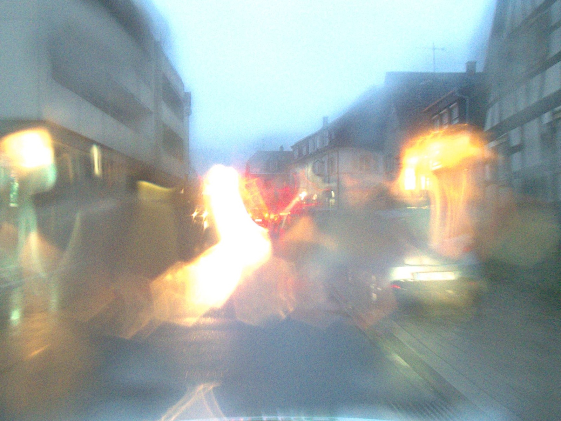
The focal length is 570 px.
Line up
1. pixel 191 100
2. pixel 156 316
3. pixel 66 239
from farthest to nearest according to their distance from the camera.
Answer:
1. pixel 191 100
2. pixel 66 239
3. pixel 156 316

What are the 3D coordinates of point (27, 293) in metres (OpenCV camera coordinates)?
(-5.49, 1.71, 12.14)

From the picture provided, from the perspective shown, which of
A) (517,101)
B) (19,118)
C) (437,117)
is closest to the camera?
(517,101)

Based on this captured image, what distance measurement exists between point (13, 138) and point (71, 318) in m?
11.8

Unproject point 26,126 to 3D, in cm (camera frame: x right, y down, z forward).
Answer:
(-795, -249, 1746)

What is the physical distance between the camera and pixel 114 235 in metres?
29.9

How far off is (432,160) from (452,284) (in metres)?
22.0

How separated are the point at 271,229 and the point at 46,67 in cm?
3000

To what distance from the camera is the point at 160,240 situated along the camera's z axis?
89.1 ft

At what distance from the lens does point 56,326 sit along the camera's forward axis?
7313 millimetres

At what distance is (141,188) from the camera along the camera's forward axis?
3317 cm

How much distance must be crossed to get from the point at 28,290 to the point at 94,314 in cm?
492

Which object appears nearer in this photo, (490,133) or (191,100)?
(490,133)

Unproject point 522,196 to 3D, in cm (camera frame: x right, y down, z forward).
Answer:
(655, -37, 1553)

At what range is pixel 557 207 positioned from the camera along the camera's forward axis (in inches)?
520

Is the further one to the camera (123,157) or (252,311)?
(123,157)

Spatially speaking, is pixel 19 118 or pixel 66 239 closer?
pixel 19 118

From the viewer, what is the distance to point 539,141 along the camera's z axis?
14302 millimetres

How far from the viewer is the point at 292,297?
32.7ft

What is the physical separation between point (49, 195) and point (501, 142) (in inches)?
645

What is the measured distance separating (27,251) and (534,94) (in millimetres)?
16597

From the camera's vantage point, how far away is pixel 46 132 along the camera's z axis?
17505 millimetres

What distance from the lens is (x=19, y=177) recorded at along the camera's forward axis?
1975 cm
